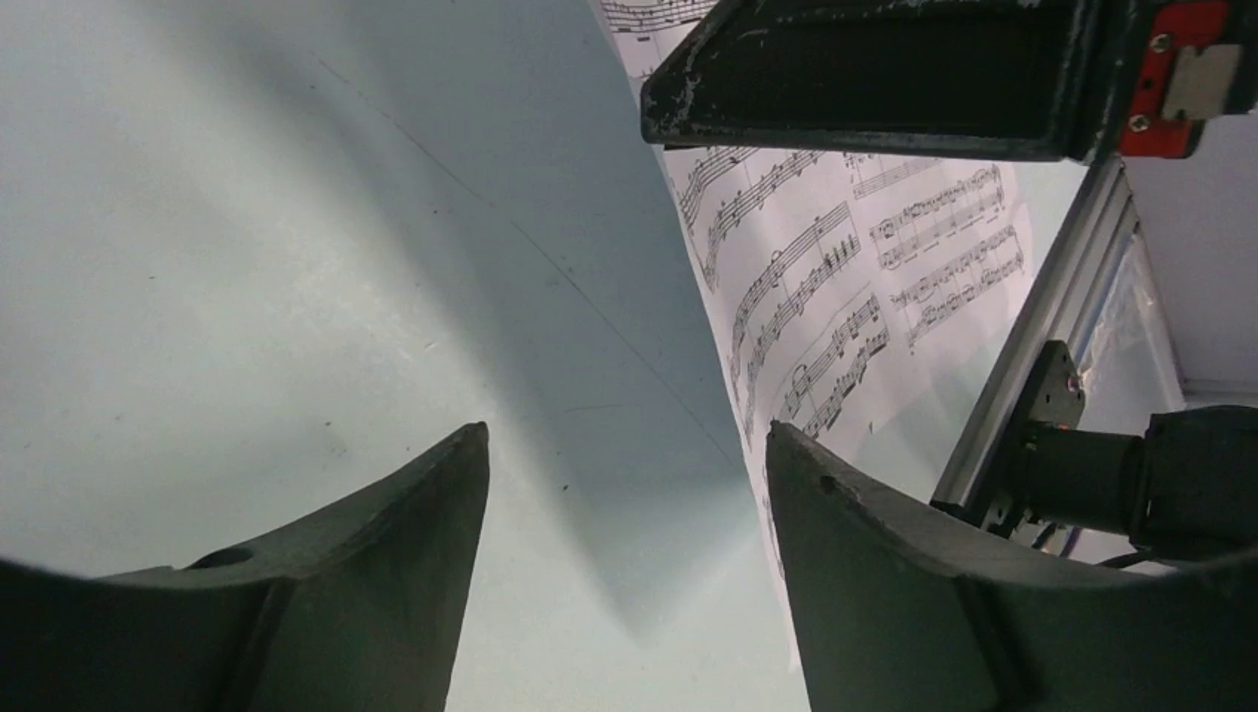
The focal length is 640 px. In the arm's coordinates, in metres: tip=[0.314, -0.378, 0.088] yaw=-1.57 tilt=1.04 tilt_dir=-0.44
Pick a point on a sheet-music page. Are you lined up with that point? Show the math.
Sheet-music page: at (862, 263)
Where the gripper would land if it went straight down: (488, 419)
Gap right in the image ~ 0.203 m
Gap up in the image ~ 0.071 m
Image right, in the arm's axes = (cos(yaw), sin(yaw)) = (cos(-1.57), sin(-1.57)) = (0.001, -1.000)
Image up, in the arm's axes = (-sin(yaw), cos(yaw)) = (1.000, 0.001)
Move = gap right * image right + gap up * image up = 0.203 * (0.001, -1.000) + 0.071 * (1.000, 0.001) = (0.071, -0.203) m
Target = tip + move = (0.314, -0.378) + (0.071, -0.203) = (0.385, -0.581) m
Distance to move = sqrt(0.071**2 + (-0.203)**2) = 0.215 m
Lined up (within 0.02 m)? 0.215 >= 0.02, so no
